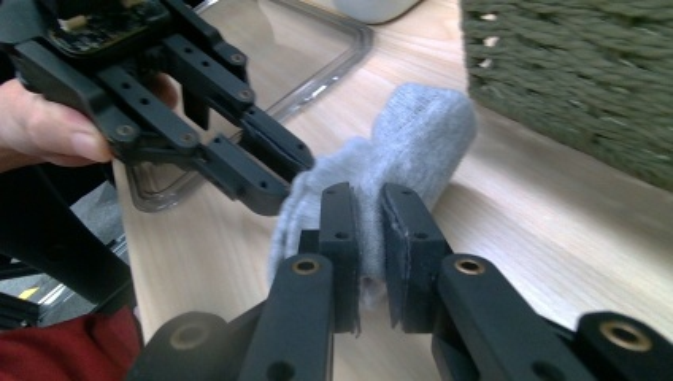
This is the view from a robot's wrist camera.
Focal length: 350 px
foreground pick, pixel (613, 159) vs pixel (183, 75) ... Pixel (613, 159)
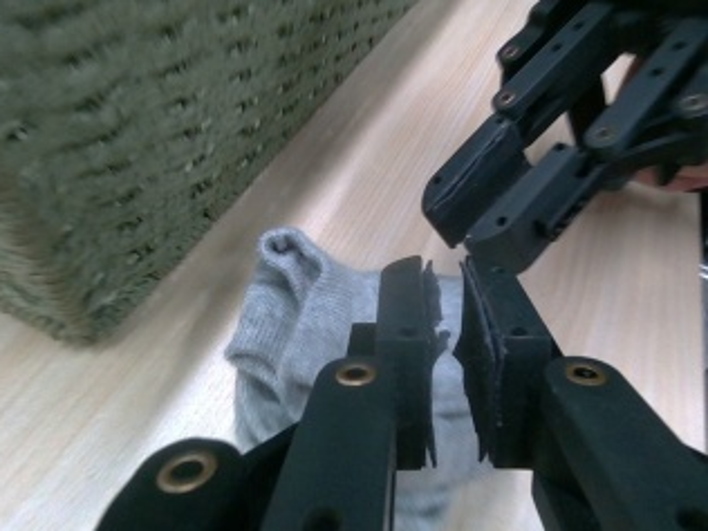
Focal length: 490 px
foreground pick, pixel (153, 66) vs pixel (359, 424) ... Pixel (359, 424)
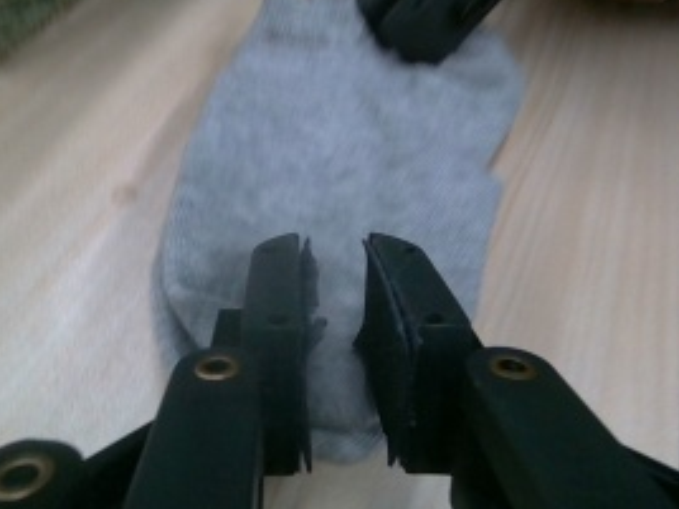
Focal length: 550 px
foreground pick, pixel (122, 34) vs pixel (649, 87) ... Pixel (122, 34)
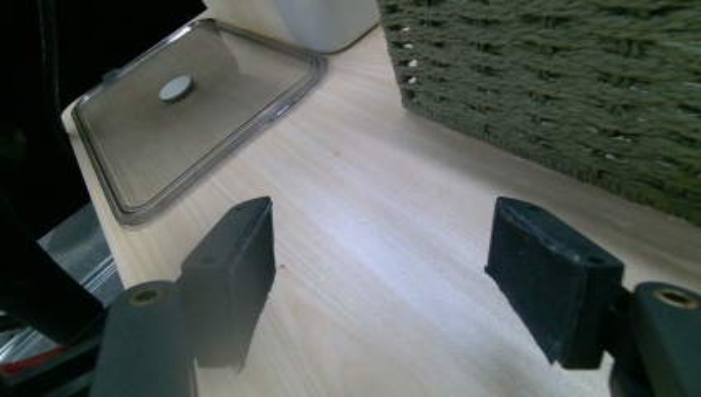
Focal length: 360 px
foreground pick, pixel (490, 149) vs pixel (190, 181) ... Pixel (490, 149)
